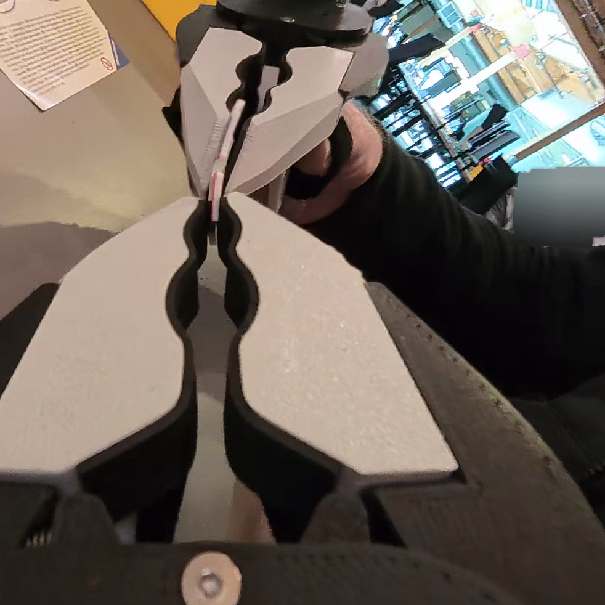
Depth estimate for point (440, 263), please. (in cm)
39.1
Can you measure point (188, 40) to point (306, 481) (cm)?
17.9
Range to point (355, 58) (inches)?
7.8
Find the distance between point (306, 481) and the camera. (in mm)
70
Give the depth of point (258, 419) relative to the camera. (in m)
0.072
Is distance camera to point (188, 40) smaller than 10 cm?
No.
